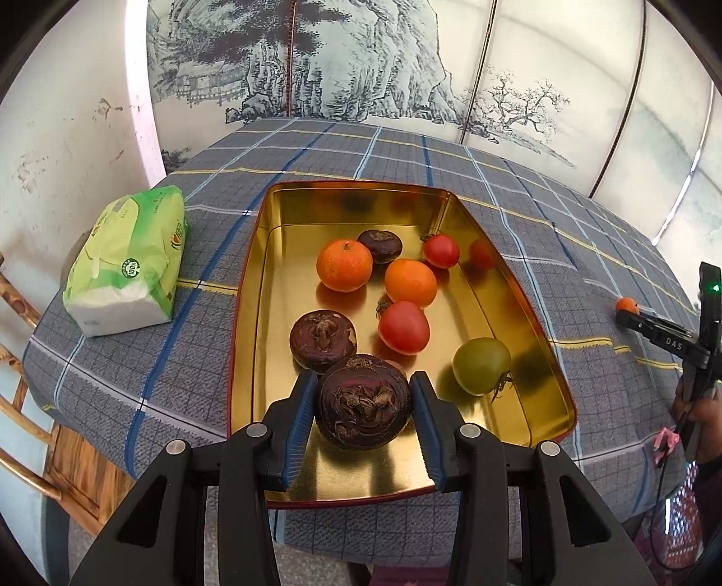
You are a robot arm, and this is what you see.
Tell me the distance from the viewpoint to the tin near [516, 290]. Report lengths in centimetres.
17.2 centimetres

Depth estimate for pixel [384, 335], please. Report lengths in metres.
0.172 metres

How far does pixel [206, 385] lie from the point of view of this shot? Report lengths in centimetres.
15.2 centimetres

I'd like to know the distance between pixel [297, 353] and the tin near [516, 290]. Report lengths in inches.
5.9 inches

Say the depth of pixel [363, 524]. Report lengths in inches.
4.5 inches

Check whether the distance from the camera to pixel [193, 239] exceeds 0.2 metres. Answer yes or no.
yes

